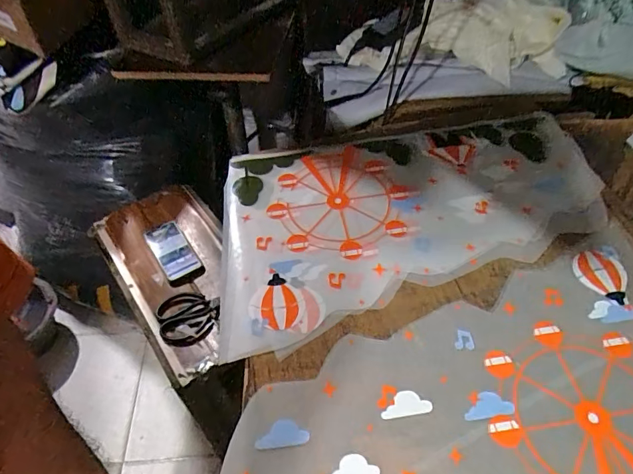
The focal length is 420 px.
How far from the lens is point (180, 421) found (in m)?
1.212

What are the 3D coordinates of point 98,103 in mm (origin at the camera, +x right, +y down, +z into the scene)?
(-574, -353, 1111)

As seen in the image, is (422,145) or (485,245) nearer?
(485,245)

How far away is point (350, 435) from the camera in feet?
1.530

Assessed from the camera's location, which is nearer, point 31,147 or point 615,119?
point 615,119

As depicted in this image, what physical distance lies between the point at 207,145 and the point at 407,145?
2.573 ft

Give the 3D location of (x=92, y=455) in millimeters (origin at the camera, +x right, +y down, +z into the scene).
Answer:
(-183, 179, 344)

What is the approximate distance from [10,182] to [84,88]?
401 millimetres

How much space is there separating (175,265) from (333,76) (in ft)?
1.644

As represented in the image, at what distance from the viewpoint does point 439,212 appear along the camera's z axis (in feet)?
2.187

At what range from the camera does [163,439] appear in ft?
3.894

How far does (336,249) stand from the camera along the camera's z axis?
63.2 cm

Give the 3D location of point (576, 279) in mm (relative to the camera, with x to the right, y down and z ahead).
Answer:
(360, 60, 585)

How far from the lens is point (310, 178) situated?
2.396 feet

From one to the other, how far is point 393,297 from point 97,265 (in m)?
1.106

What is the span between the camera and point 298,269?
611mm

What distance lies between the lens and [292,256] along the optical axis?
24.77 inches

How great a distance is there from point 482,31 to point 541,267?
0.514m

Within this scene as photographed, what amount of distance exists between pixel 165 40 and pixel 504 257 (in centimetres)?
90.0

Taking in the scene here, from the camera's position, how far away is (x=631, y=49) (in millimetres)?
782

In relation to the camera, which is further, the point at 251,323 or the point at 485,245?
the point at 485,245

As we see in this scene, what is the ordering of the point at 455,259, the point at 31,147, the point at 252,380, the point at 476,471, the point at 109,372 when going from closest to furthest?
the point at 476,471 < the point at 252,380 < the point at 455,259 < the point at 31,147 < the point at 109,372

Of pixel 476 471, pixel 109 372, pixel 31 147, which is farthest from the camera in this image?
pixel 109 372
